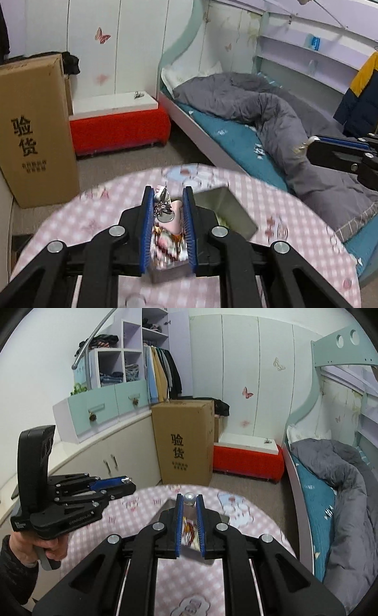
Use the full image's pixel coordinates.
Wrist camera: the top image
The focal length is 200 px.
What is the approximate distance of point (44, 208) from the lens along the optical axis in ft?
3.26

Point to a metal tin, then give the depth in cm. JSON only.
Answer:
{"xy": [229, 212], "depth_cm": 30.5}

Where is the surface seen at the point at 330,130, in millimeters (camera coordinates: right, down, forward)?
(926, -135, 1086)

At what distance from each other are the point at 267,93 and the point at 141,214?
1204mm

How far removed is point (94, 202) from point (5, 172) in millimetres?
935

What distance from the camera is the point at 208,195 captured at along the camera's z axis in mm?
305

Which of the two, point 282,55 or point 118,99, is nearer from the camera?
point 118,99

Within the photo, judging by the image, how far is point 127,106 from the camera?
1.38m

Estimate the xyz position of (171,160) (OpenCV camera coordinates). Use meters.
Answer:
(-0.138, 0.055, 1.584)

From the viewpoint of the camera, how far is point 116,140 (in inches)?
56.11

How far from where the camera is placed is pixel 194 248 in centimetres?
7.6

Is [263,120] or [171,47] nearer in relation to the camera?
[263,120]

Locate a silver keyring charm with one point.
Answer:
[165, 208]

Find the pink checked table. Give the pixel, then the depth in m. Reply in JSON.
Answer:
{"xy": [292, 203], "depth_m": 0.384}

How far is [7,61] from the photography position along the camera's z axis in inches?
32.64

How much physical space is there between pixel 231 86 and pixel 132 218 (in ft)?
5.13

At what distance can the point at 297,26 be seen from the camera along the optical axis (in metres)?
1.51

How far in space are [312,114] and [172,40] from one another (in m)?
1.26

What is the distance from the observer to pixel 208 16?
1536mm

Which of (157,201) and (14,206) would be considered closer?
(157,201)
